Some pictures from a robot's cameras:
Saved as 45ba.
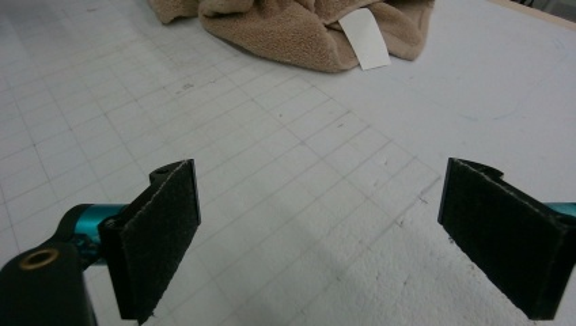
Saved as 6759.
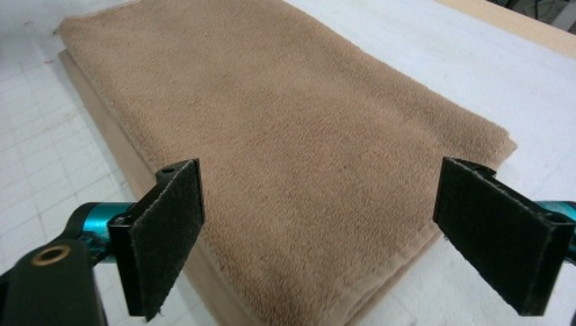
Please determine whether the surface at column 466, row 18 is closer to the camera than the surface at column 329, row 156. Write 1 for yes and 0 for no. 0
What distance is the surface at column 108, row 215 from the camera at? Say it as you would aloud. seven centimetres
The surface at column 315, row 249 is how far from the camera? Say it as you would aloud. fourteen centimetres
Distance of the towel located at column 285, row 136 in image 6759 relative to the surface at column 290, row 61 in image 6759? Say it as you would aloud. seven centimetres
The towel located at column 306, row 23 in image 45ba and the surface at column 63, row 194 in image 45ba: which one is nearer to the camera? the surface at column 63, row 194 in image 45ba
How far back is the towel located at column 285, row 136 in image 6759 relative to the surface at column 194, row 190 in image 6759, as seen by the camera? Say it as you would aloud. ten centimetres
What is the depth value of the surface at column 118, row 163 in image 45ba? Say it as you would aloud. nineteen centimetres
